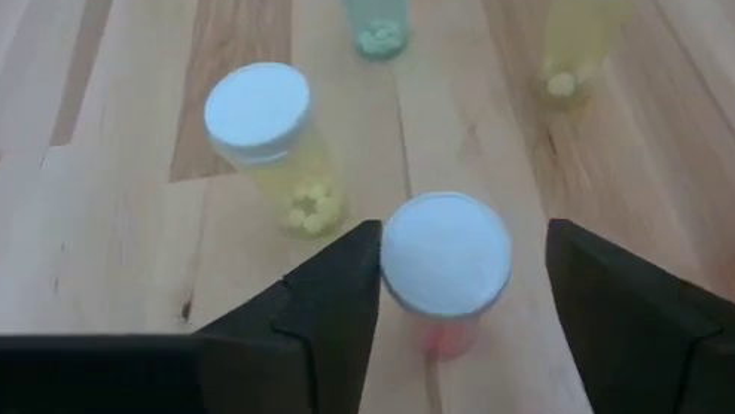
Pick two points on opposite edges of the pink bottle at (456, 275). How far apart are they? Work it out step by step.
Real size ≈ 2.7 cm
Edges: (413, 198), (480, 318)
Size in pixels = √((480 − 413)² + (318 − 198)²) = 137 px
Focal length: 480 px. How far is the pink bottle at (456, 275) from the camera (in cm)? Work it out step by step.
Depth = focal length × real size ÷ size in pixels = 480 × 2.7 ÷ 137 = 9.5 cm
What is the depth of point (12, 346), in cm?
3.5
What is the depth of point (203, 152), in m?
0.186
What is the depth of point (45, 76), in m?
0.213
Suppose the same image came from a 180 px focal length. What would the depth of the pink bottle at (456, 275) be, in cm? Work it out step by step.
Depth = focal length × real size ÷ size in pixels = 180 × 2.7 ÷ 137 = 3.5 cm
